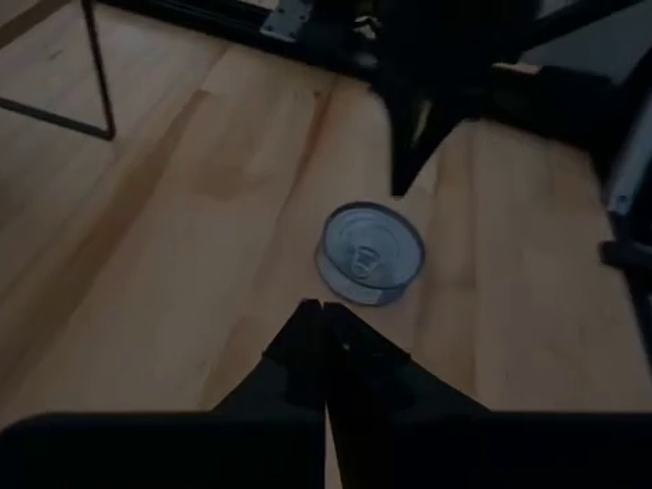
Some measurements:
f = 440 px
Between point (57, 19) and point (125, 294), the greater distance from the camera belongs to point (57, 19).
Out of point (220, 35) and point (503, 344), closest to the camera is point (503, 344).
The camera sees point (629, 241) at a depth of 47.9 cm.
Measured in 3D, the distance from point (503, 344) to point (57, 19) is 60.0 cm.
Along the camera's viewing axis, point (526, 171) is 51.8 cm out.
